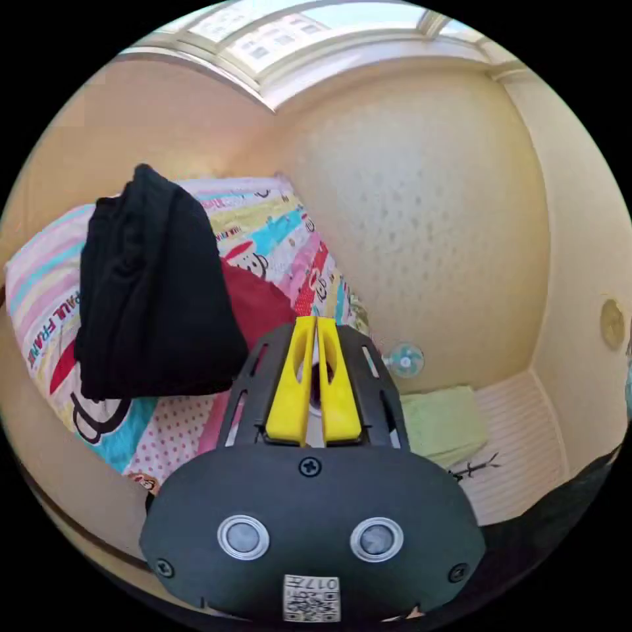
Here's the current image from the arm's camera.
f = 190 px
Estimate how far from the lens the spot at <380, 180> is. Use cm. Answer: Roughly 115 centimeters
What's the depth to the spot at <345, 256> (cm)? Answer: Roughly 160 centimeters
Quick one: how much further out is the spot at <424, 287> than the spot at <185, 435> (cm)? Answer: Roughly 133 centimeters
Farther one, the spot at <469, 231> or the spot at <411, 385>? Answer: The spot at <411, 385>
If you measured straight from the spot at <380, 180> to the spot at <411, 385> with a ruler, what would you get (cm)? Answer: Roughly 266 centimeters
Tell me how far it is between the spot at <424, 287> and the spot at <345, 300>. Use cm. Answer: Roughly 81 centimeters
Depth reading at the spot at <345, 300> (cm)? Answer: Roughly 154 centimeters
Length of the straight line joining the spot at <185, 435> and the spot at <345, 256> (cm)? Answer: Roughly 164 centimeters
